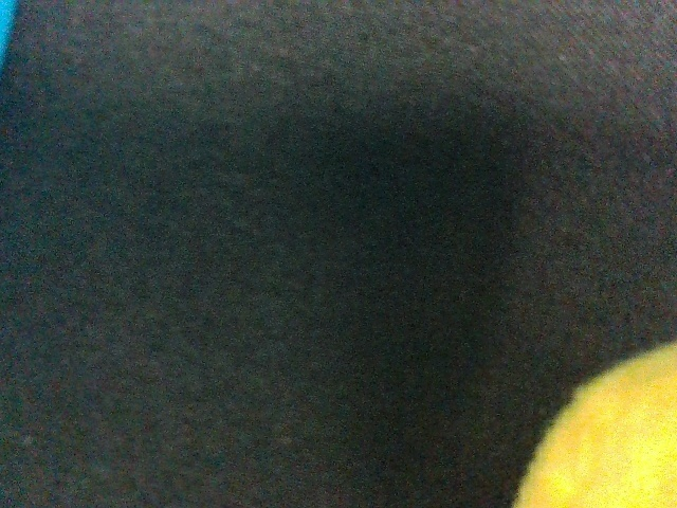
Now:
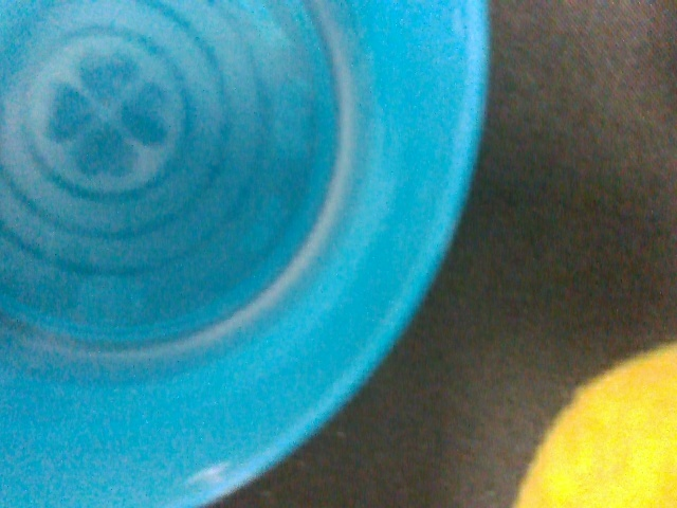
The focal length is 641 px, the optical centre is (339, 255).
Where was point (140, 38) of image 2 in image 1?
out of view
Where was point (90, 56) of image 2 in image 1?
out of view
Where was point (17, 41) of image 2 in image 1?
out of view
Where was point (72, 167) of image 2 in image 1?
out of view
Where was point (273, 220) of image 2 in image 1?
out of view
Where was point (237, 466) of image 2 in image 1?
out of view
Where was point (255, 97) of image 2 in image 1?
out of view
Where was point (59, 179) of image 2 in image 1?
out of view
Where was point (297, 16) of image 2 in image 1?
out of view
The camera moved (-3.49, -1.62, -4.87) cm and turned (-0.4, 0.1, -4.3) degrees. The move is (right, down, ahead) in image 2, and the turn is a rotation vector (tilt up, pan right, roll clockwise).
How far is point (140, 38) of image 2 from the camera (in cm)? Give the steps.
In image 1: out of view, so can't triangulate
Depth by eye ≈ 11.8 cm
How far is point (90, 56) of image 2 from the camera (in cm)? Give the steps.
In image 1: out of view, so can't triangulate
Depth by eye ≈ 11.9 cm
